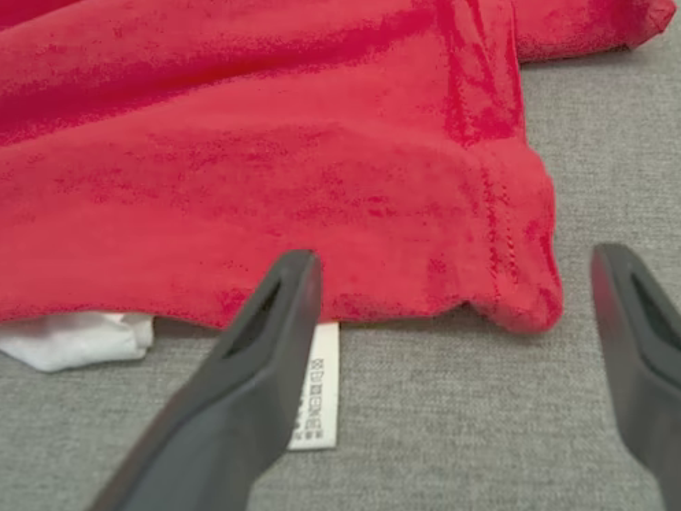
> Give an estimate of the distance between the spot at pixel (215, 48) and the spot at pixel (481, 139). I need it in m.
0.091m or so.
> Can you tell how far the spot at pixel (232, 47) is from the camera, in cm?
About 22.0cm from the camera.
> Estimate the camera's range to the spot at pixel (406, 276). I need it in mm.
Estimated at 171mm.
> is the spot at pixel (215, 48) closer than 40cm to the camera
yes
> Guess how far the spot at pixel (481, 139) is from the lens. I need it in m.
Its depth is about 0.193m.
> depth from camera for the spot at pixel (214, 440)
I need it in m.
Around 0.076m.
